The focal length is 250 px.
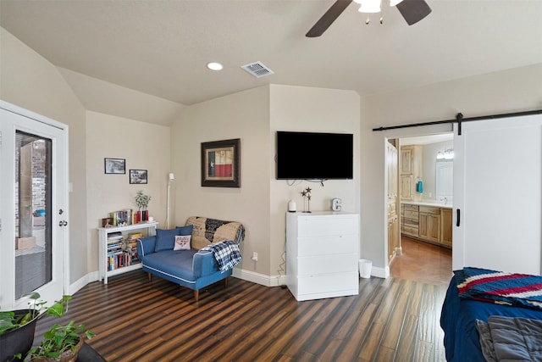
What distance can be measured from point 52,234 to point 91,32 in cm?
215

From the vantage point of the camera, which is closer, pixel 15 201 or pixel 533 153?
pixel 15 201

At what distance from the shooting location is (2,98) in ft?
6.88

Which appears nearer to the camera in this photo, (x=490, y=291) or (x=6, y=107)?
(x=490, y=291)

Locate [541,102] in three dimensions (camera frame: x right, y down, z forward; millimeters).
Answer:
(2984, -869, 2713)

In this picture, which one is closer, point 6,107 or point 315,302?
point 6,107

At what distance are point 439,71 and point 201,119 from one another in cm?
338

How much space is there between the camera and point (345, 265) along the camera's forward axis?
307 cm

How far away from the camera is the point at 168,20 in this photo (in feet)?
6.62

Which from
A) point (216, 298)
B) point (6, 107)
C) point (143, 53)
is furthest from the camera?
point (216, 298)

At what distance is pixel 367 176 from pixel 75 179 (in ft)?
13.5

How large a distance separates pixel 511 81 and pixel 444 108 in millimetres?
668

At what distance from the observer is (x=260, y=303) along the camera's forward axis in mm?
2898

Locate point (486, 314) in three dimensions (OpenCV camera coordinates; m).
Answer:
(1.23, 0.76, 1.40)

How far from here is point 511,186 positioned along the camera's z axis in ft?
9.27

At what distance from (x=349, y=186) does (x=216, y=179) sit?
205cm

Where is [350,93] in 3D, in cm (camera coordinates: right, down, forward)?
(118, -130, 367)

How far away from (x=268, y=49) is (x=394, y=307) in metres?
3.12

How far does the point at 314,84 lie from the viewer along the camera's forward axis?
3.38m

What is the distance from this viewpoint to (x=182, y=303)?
290 cm

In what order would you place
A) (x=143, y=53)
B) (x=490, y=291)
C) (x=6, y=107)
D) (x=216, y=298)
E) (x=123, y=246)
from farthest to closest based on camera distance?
(x=123, y=246)
(x=216, y=298)
(x=143, y=53)
(x=6, y=107)
(x=490, y=291)

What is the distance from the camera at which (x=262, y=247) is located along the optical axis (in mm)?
3430

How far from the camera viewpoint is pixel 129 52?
2.53 meters
